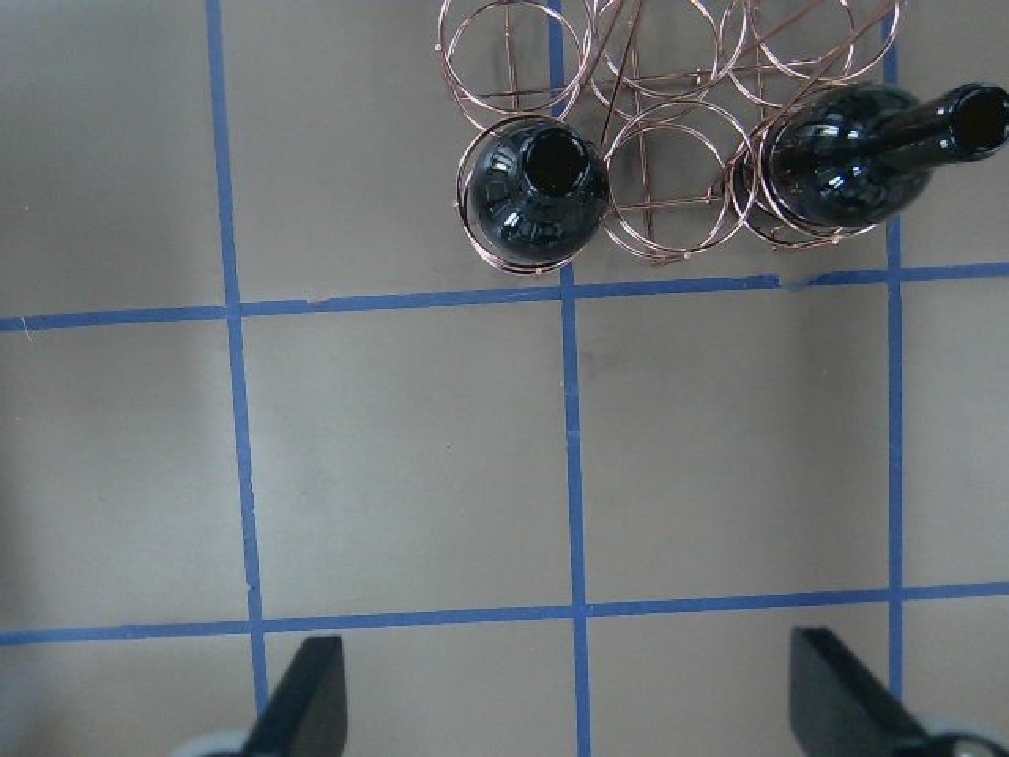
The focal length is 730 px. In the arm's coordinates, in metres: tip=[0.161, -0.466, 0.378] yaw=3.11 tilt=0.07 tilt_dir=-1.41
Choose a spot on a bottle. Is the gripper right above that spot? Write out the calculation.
Bottle: pixel (856, 153)
Spot straight below the gripper: (533, 444)
Error right in the picture ≈ 0.155 m
Error up in the picture ≈ 0.159 m
Picture right, in the arm's axes = (cos(yaw), sin(yaw)) = (cos(3.11), sin(3.11)) = (-1.000, 0.032)
Picture up, in the arm's axes = (-sin(yaw), cos(yaw)) = (-0.032, -1.000)
Move = error right * picture right + error up * picture up = 0.155 * (-1.000, 0.032) + 0.159 * (-0.032, -1.000) = (-0.160, -0.154) m
Goal = tip + move = (0.161, -0.466) + (-0.160, -0.154) = (0.001, -0.620) m
Length of the move = sqrt((-0.160)^2 + (-0.154)^2) = 0.222 m
Lined up (within 0.02 m)? 0.222 >= 0.02, so no
